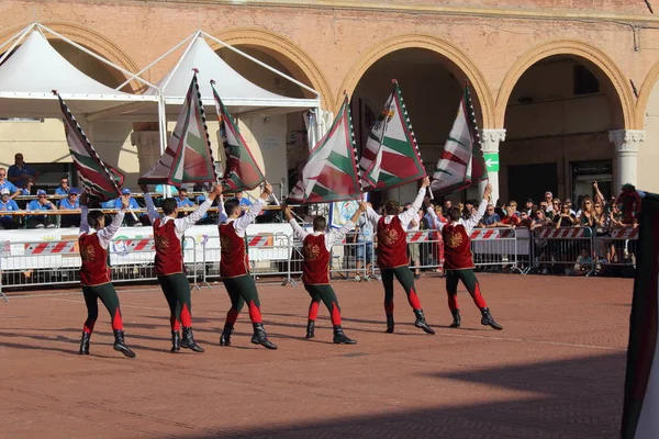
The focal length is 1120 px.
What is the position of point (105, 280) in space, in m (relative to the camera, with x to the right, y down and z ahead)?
(-2.50, 0.68, 12.54)

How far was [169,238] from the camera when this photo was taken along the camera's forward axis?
41.5 ft

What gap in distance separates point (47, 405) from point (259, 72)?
21.6 metres

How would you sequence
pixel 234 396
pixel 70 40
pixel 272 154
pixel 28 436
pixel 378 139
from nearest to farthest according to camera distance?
pixel 28 436 < pixel 234 396 < pixel 378 139 < pixel 70 40 < pixel 272 154

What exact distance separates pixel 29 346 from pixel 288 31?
14.8 meters

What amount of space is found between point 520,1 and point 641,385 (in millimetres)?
26513

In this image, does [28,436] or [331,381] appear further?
[331,381]

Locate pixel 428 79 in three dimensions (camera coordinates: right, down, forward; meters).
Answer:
(3.23, -4.54, 36.44)

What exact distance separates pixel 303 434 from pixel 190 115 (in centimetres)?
949

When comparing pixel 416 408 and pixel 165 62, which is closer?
pixel 416 408

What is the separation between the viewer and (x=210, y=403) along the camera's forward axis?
9.49 m

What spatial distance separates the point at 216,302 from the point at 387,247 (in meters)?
6.01

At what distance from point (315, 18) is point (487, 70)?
491cm

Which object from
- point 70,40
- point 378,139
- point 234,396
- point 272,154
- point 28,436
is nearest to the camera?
point 28,436

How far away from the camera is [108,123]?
92.4ft

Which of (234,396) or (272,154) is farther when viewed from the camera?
(272,154)

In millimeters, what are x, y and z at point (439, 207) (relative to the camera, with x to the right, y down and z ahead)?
(2402, -251, 24438)

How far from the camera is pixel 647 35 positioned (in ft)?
102

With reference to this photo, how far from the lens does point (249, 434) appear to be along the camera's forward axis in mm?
8156

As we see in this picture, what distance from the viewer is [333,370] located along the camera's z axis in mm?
11180

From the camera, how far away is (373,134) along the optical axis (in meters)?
15.6

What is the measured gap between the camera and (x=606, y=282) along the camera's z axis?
69.2 ft

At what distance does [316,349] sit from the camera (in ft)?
42.3
